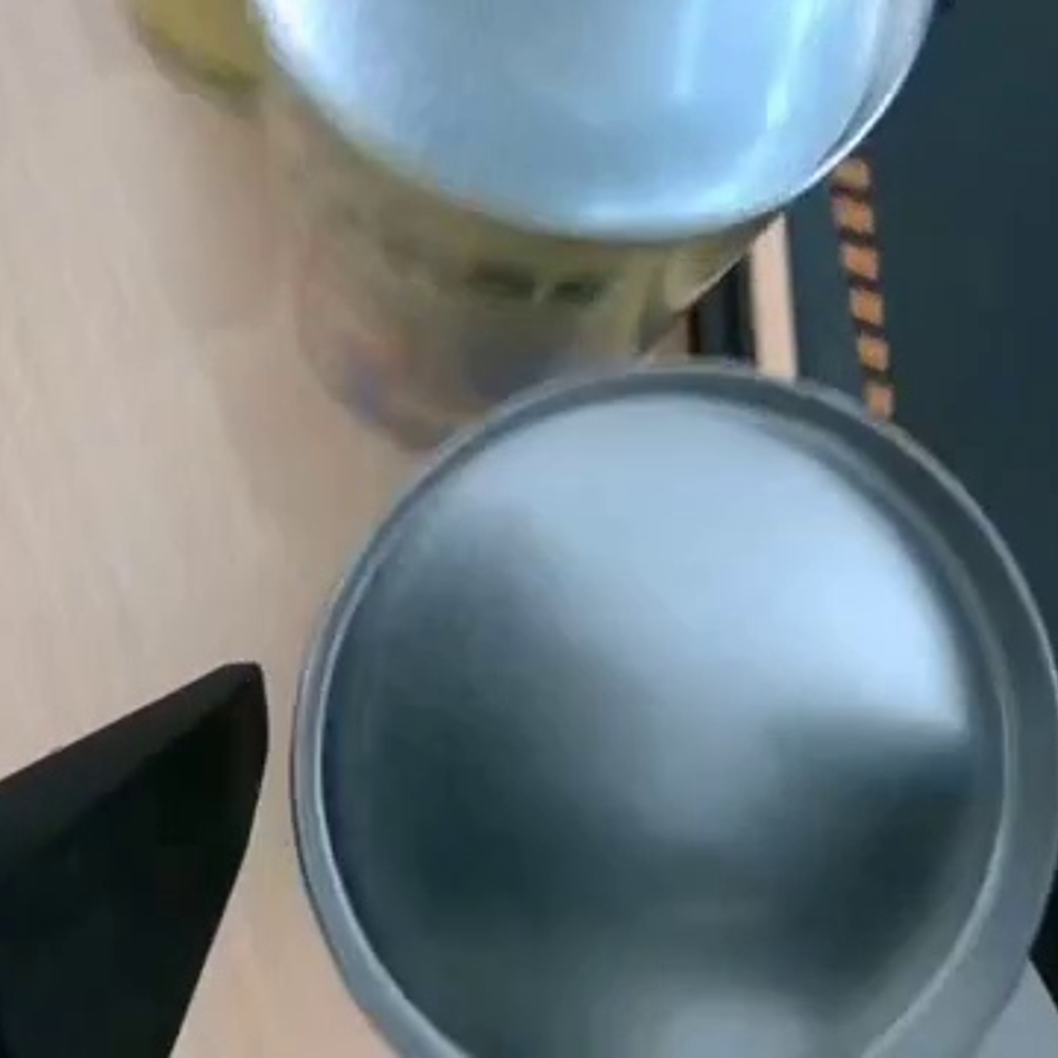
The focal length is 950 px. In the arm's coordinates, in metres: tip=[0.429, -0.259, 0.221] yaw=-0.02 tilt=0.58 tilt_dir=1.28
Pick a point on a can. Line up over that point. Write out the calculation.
Can: at (548, 151)
Going straight down, the gripper lands at: (612, 695)
Offset right in the image ≈ -0.015 m
Offset up in the image ≈ 0.046 m
Image right, in the arm's axes = (cos(yaw), sin(yaw)) = (cos(-0.02), sin(-0.02)) = (1.000, -0.020)
Image up, in the arm's axes = (-sin(yaw), cos(yaw)) = (0.020, 1.000)
Move = offset right * image right + offset up * image up = -0.015 * (1.000, -0.020) + 0.046 * (0.020, 1.000) = (-0.014, 0.046) m
Goal = tip + move = (0.429, -0.259) + (-0.014, 0.046) = (0.415, -0.213) m
Length of the move = sqrt((-0.014)^2 + 0.046^2) = 0.048 m
Lined up to begin with (within 0.02 m)? 0.048 >= 0.02, so no
